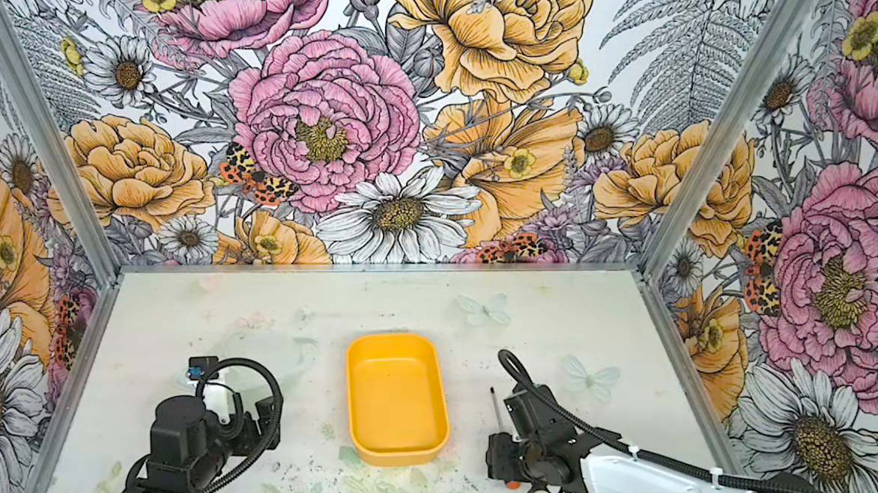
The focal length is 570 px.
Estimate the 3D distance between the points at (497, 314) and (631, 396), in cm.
29.1
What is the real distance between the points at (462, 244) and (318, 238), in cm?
31.5
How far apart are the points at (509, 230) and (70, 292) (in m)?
0.903
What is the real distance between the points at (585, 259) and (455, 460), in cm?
60.7
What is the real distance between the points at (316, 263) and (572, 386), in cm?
59.2
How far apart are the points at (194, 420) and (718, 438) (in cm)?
93.0
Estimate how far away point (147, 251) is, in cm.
124.6
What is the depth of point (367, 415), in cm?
98.9
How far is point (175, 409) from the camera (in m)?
0.656
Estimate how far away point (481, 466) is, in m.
0.945
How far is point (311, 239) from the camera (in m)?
1.225
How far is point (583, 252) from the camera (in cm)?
126.6
